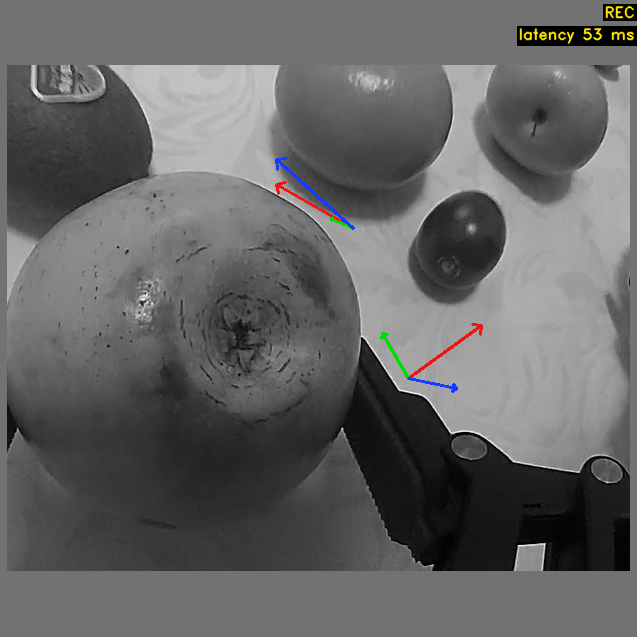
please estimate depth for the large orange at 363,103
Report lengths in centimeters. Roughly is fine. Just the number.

14

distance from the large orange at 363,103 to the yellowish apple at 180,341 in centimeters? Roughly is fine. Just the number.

10

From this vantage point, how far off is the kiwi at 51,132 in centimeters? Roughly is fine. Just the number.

11

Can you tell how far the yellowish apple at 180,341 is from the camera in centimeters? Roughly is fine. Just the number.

7

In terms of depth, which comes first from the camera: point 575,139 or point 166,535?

point 166,535

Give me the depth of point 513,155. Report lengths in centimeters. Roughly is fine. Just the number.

19

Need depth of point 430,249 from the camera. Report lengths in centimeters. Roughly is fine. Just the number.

16

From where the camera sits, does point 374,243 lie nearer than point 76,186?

No.

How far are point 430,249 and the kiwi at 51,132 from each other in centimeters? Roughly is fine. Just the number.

11

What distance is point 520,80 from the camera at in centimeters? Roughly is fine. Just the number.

17

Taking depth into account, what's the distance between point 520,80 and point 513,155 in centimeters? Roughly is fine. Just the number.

3

